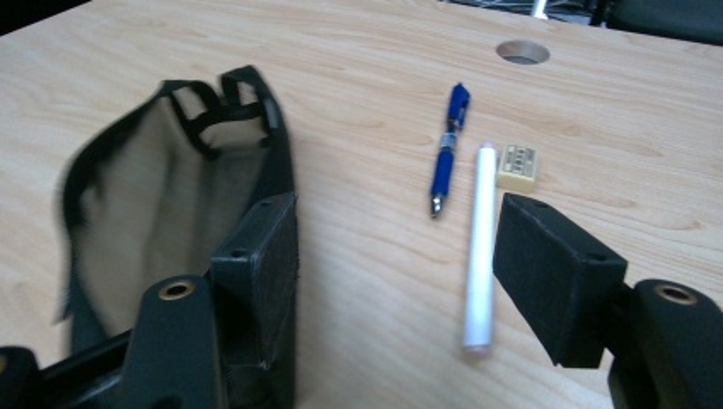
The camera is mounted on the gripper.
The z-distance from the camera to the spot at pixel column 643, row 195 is 232mm.
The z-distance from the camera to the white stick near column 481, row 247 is 201mm.
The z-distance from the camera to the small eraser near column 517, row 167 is 235mm.
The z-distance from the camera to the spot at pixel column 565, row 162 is 254mm.
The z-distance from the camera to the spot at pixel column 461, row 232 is 219mm.
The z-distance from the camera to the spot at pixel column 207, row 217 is 236mm.
